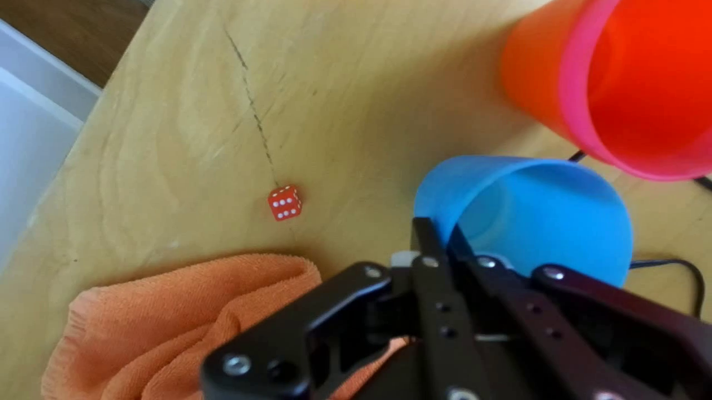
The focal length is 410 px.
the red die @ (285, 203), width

1.8 cm

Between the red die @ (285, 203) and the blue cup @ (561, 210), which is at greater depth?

the red die

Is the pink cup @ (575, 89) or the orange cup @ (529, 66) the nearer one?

the pink cup

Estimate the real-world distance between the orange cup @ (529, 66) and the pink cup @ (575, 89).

4.8 cm

